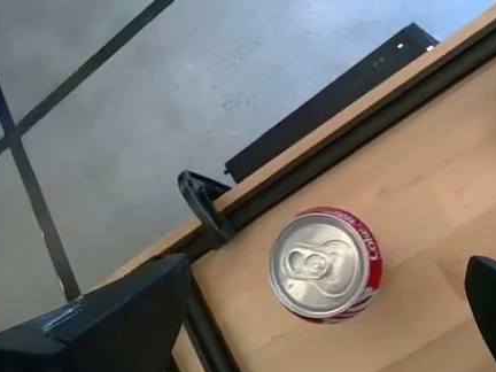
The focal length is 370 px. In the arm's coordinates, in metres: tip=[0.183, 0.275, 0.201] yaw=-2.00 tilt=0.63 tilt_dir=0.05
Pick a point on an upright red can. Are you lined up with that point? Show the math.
Upright red can: at (325, 264)
Going straight down, the gripper lands at: (357, 279)
Error right in the picture: about -0.016 m
Error up in the picture: about 0.009 m
Picture right, in the arm's axes = (cos(yaw), sin(yaw)) = (cos(-2.00), sin(-2.00)) = (-0.416, -0.909)
Picture up, in the arm's axes = (-sin(yaw), cos(yaw)) = (0.909, -0.416)
Move = error right * picture right + error up * picture up = -0.016 * (-0.416, -0.909) + 0.009 * (0.909, -0.416) = (0.015, 0.011) m
New position = tip + move = (0.183, 0.275) + (0.015, 0.011) = (0.198, 0.286) m
Length of the move = sqrt(0.015^2 + 0.011^2) = 0.019 m
Lined up (within 0.02 m)? 0.019 < 0.02, so yes
